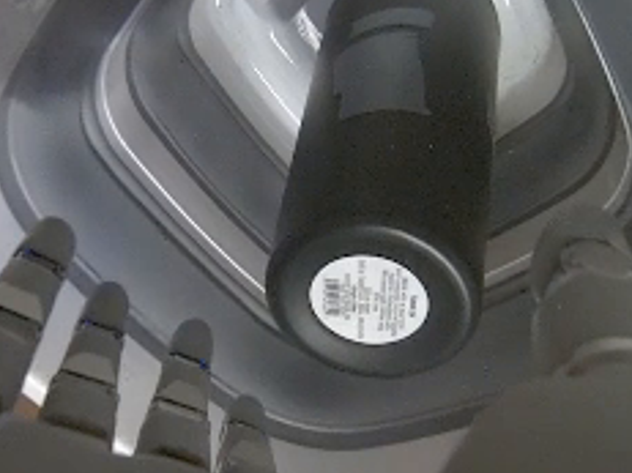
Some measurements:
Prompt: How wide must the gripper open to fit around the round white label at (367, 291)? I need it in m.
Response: The span of the round white label at (367, 291) from edge to edge is 0.037 m.

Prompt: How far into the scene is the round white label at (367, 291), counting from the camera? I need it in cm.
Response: Along the camera's viewing axis, the round white label at (367, 291) is 19.1 cm out.

